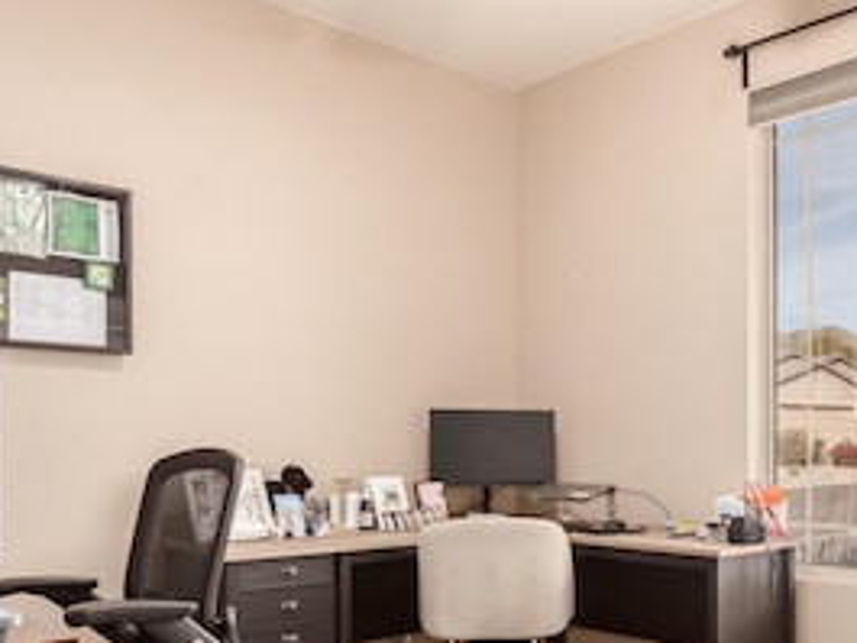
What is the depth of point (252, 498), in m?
3.592
